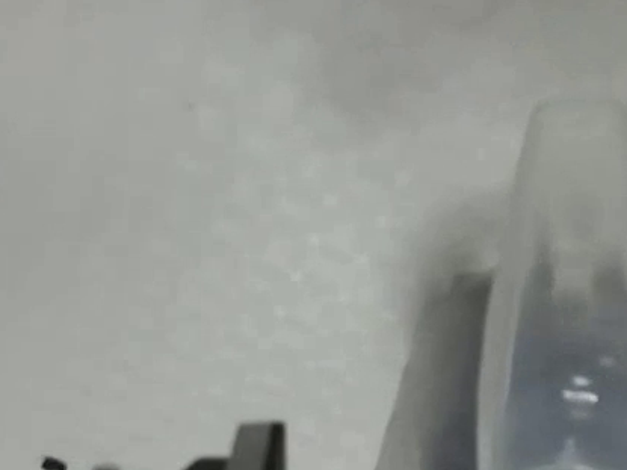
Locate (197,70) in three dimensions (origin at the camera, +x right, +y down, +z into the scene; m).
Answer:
(-0.023, -0.033, 0.232)

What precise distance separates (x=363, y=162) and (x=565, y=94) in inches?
1.74

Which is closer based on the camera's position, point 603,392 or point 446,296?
point 603,392

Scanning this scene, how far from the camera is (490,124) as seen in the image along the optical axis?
22.7 cm

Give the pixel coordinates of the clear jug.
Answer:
[576,410]

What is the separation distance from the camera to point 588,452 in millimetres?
163

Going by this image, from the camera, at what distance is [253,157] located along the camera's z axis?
0.241 m

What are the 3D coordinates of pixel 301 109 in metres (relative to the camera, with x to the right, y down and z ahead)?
(-0.002, -0.026, 0.233)

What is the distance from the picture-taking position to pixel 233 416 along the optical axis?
282mm

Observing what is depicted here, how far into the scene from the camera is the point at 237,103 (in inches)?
9.25

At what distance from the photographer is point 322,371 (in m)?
0.269

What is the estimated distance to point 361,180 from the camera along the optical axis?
23.9cm

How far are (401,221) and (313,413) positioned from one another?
0.202 feet

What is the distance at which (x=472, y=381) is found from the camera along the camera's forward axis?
208mm

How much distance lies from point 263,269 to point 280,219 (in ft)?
0.047

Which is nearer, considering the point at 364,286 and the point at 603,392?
the point at 603,392

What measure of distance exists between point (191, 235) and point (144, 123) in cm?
2.8

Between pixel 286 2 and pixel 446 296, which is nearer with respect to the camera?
pixel 286 2
